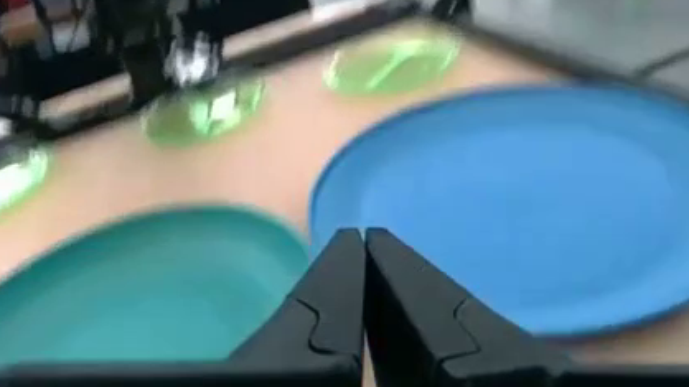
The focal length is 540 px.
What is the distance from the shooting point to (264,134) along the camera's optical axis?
52.6 centimetres

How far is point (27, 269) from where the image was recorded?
36.5cm

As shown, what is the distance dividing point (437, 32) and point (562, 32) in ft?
8.225

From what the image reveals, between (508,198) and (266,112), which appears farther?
(266,112)

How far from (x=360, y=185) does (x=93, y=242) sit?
200 mm

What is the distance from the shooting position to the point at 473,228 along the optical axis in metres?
0.337

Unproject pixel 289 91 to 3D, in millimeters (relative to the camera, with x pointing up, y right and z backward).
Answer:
(116, -63, -601)

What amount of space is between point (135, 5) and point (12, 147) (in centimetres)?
34.3

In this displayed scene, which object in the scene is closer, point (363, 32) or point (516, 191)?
point (516, 191)

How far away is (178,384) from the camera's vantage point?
0.035 metres

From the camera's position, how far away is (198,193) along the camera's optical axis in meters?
0.459

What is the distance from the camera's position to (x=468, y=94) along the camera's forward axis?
45.9cm

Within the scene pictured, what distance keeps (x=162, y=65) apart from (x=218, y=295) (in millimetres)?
397

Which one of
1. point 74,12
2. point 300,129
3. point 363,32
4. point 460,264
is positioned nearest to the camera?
point 460,264

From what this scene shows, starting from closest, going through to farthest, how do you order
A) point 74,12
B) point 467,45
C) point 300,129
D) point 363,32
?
point 74,12 → point 300,129 → point 467,45 → point 363,32

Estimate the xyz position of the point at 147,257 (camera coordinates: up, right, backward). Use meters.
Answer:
(-0.046, -0.141, -0.377)

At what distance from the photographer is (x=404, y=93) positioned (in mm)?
530

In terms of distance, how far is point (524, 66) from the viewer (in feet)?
1.710

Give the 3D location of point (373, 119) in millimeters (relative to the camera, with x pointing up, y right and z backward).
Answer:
(69, 26, -502)

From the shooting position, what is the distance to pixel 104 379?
1.33 inches

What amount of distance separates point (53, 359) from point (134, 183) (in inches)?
8.27

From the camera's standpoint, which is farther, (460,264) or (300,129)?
(300,129)

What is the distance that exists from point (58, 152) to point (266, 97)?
255 mm
